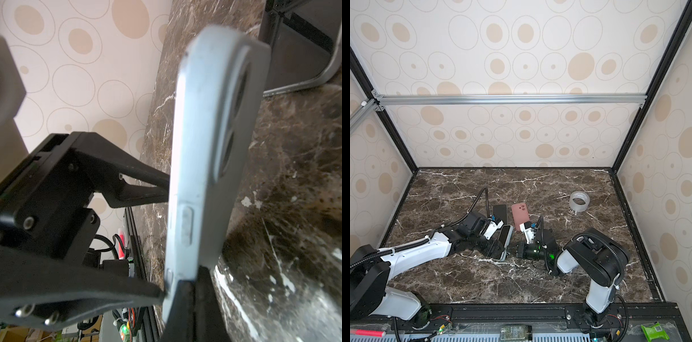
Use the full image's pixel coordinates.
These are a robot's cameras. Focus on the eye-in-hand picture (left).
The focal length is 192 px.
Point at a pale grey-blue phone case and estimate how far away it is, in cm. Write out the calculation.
Location: (206, 148)
Edge pixels: (180, 280), (232, 29)
Size in the image = √((232 − 180)² + (280 − 29)²) = 256 px
True size ≈ 8.8 cm
Distance = focal length × true size / size in the image = 192 × 8.8 / 256 = 6.6 cm
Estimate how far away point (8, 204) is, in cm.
10.0
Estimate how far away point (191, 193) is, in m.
0.07
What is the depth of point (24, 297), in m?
0.08
